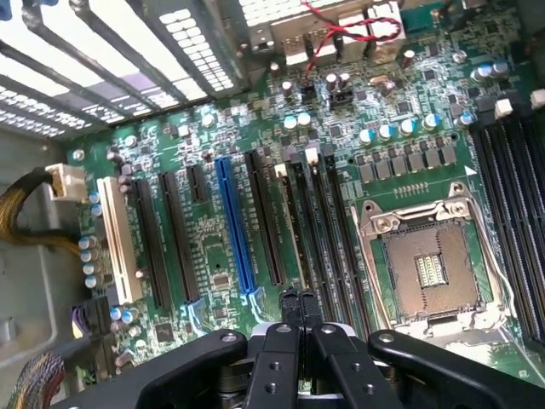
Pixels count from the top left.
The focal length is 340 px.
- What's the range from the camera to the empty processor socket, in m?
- 0.212 metres
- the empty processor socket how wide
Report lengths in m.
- 0.048 metres
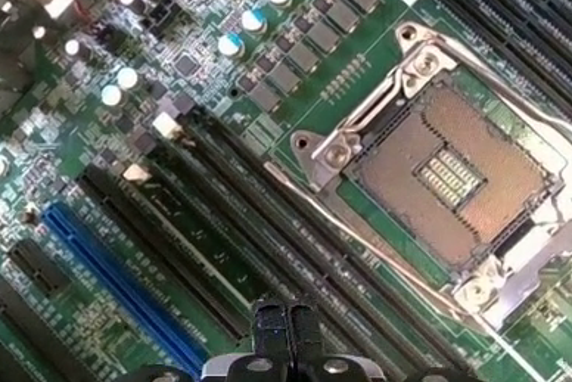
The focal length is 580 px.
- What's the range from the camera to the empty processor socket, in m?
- 0.212 metres
